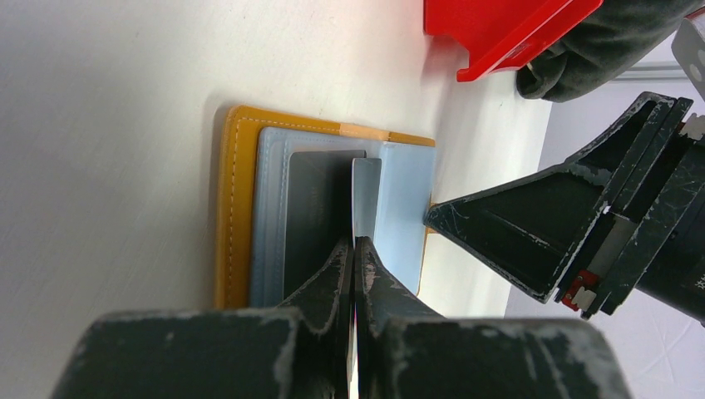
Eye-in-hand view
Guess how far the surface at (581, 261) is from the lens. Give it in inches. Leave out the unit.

6.8

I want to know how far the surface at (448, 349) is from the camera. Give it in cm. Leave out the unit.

3.1

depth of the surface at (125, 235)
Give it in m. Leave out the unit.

0.085

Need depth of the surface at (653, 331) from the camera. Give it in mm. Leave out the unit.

586

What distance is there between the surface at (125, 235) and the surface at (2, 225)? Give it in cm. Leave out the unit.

2.2

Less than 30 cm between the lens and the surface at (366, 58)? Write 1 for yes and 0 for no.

1

